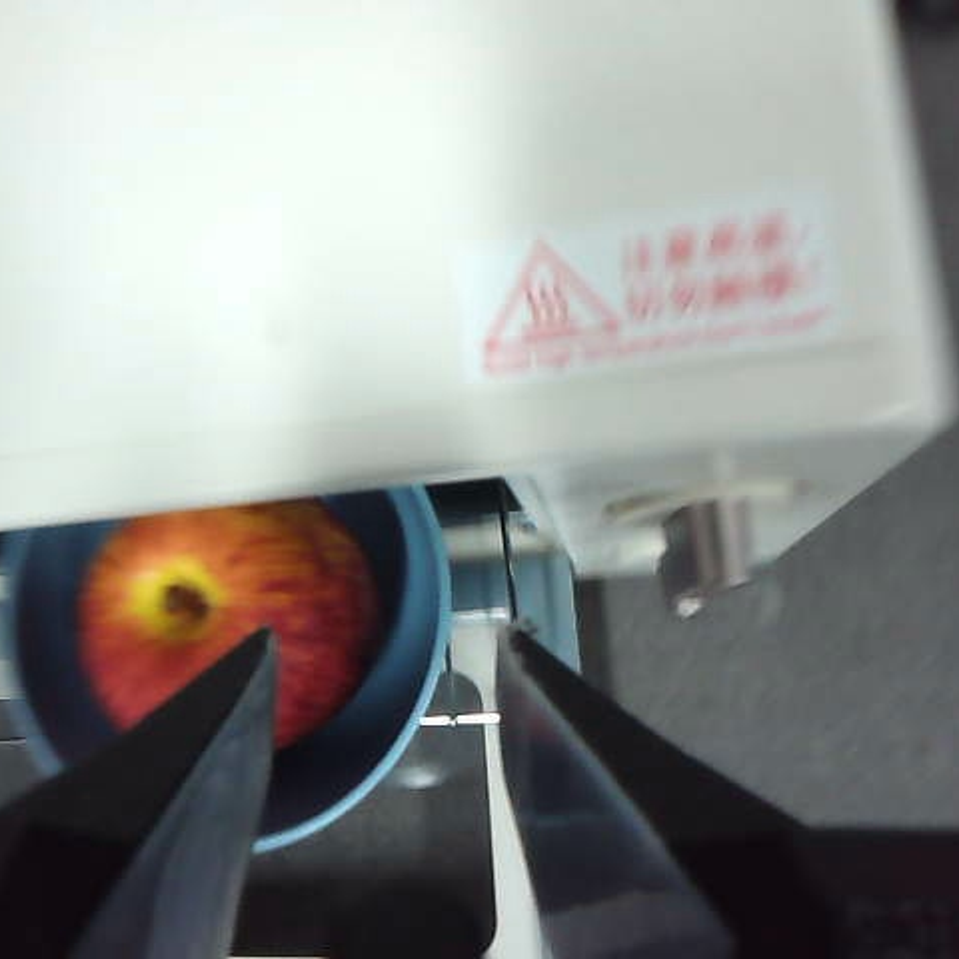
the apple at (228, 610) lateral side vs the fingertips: left
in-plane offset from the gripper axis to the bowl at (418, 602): 7 millimeters to the right, then 44 millimeters down
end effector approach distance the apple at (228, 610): 79 millimeters
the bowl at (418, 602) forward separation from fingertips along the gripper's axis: 93 millimeters
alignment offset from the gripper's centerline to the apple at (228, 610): 40 millimeters to the left, then 38 millimeters down
